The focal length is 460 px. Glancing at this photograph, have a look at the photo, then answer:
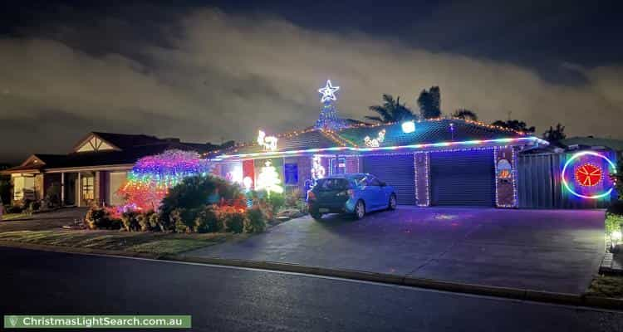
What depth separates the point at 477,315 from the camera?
6000mm

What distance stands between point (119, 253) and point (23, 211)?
2095 centimetres

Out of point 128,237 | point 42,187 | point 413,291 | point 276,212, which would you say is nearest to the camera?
point 413,291

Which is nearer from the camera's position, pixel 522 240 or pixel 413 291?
pixel 413 291

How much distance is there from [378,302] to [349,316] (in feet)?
2.81

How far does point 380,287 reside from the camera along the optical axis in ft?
25.2

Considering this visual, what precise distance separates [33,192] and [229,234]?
1108 inches

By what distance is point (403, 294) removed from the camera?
7199 mm

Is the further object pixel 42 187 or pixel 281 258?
pixel 42 187

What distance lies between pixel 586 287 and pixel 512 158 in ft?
36.5

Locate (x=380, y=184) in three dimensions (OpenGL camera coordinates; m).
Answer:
(2.54, -0.69, -16.95)

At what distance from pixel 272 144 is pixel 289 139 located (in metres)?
1.06

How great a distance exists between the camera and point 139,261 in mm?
10906

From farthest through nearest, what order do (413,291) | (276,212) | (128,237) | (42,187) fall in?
(42,187) → (276,212) → (128,237) → (413,291)

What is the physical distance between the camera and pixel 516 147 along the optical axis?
17266 mm

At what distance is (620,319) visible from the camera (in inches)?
225

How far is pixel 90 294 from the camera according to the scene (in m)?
7.49

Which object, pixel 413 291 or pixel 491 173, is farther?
pixel 491 173

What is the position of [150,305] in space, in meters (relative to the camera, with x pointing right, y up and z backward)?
(-2.37, -2.05, -6.74)

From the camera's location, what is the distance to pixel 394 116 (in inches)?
1211

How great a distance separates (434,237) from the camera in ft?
38.9

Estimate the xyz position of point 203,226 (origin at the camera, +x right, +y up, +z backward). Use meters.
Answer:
(-3.49, -1.96, -14.87)

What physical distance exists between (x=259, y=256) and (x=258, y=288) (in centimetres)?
301
